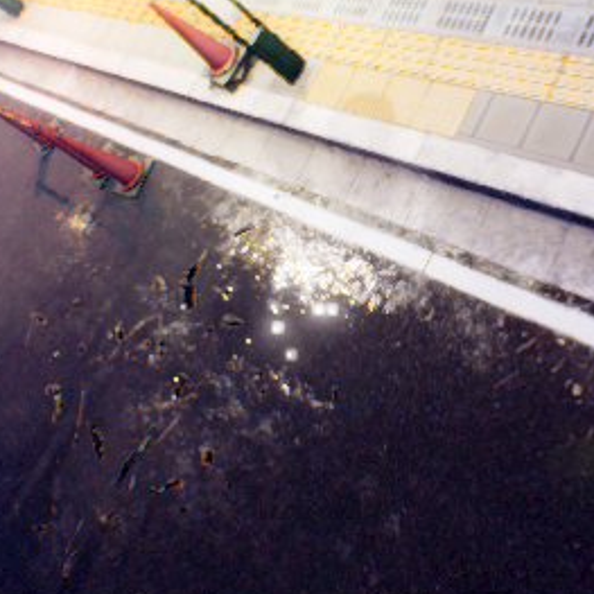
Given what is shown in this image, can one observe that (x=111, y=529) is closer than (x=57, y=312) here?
Yes

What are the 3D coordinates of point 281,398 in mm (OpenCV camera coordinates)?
(-69, 628, 4965)

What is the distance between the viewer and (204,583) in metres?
4.91

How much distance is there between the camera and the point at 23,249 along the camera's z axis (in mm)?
7837

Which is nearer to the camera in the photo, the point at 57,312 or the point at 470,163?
the point at 470,163

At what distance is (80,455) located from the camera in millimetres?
6123

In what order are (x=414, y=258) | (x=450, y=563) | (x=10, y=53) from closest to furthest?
(x=450, y=563) → (x=414, y=258) → (x=10, y=53)

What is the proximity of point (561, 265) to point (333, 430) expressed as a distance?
5.66ft

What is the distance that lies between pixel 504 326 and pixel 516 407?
0.46 meters

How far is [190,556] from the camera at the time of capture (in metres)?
5.05

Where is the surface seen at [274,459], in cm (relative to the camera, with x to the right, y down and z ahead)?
(-11, 99, 485)

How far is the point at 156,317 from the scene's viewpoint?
19.9 ft

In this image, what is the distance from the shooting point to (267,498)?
15.7ft

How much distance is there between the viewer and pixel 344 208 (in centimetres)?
513

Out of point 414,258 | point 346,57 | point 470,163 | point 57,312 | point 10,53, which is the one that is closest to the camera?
point 470,163

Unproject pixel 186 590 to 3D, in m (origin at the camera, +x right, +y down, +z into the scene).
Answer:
(-0.65, 1.79, 4.99)

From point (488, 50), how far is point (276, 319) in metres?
2.35

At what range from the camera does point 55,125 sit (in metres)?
8.27

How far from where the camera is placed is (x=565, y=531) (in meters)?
3.55

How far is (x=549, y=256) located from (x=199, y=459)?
9.09 feet

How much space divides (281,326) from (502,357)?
5.60 ft

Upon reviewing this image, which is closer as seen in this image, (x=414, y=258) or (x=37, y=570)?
(x=414, y=258)

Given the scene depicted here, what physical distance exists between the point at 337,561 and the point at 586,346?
6.07 ft
